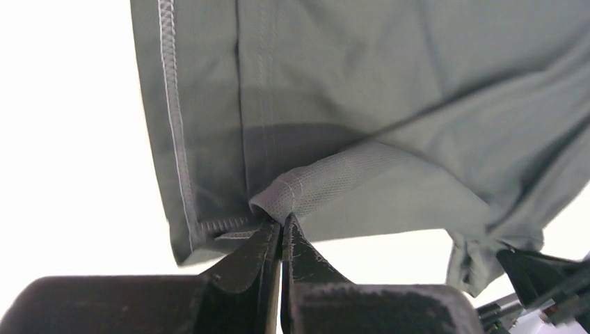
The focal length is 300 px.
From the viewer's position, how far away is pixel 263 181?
19.7 centimetres

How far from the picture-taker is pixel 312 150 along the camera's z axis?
7.99 inches

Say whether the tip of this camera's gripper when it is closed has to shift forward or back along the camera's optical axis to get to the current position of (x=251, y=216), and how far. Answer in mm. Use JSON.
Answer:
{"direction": "forward", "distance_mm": 55}

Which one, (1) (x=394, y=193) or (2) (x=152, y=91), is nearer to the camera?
(2) (x=152, y=91)

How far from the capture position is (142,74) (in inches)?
5.61

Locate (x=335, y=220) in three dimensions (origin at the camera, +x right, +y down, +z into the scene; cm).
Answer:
(2.8, 4.1, 24.0)

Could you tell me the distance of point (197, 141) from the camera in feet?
0.553

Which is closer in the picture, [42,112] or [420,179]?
[42,112]

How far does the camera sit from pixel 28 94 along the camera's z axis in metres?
0.129

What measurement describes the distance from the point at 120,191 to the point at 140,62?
0.071 metres

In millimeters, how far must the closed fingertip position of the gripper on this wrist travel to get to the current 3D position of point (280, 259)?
37

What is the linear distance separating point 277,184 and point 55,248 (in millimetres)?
128

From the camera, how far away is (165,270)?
20.1cm

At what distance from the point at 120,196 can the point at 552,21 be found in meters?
0.343

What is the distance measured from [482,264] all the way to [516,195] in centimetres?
10.4

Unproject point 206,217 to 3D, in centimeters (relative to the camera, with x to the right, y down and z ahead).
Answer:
(-6.1, 3.1, 19.4)

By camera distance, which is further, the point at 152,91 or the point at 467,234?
the point at 467,234

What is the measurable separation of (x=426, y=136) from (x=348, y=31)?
10.9 centimetres

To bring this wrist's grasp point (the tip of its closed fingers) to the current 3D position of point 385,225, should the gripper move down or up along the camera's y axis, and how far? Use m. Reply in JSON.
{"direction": "down", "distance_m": 0.026}

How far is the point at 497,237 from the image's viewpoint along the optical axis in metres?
0.366

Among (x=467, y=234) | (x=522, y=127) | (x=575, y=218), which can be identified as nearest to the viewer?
(x=522, y=127)

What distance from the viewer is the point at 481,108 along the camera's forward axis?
0.253 m

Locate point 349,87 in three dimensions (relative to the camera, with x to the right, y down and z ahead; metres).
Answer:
(0.032, -0.053, 0.191)

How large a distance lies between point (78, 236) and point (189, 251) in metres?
0.062

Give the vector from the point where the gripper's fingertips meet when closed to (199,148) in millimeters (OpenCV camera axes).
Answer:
(-50, -36, 23)

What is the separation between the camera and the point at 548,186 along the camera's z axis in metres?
0.348

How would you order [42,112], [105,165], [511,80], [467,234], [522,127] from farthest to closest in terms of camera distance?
[467,234] → [522,127] → [511,80] → [105,165] → [42,112]
